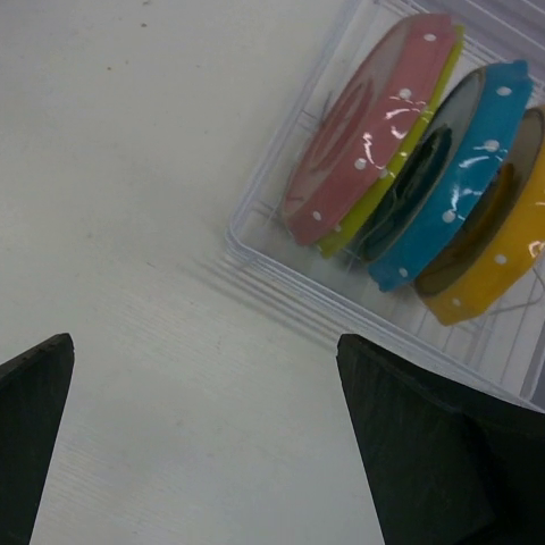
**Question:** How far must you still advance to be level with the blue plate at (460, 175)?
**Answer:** 15.0 centimetres

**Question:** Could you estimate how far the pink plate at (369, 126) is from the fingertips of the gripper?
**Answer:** 20.1 centimetres

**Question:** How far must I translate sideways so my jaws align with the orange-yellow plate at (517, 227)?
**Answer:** 20.3 centimetres right

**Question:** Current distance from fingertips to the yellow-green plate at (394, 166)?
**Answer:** 19.6 centimetres

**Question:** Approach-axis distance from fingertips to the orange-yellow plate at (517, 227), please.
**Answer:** 13.2 centimetres

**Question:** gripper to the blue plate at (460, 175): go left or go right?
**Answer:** right

